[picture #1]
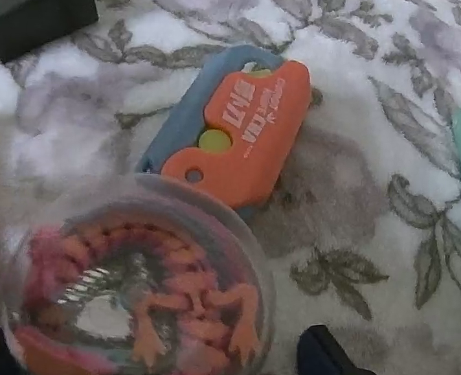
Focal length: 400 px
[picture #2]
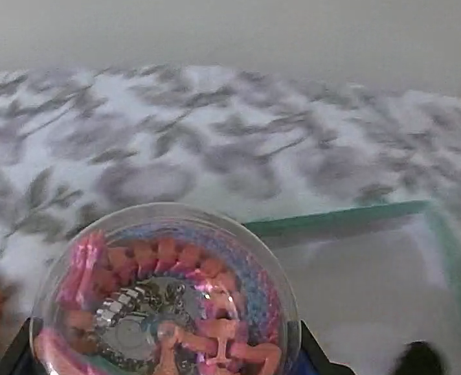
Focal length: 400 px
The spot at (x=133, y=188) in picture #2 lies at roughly 29.7 centimetres from the camera.
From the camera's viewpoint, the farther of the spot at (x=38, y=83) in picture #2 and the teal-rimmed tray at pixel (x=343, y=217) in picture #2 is the spot at (x=38, y=83) in picture #2.
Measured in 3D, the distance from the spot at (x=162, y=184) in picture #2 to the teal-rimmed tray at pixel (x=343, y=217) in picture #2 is 13.7 centimetres.
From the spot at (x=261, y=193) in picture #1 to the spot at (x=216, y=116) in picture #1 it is 3.0 centimetres.
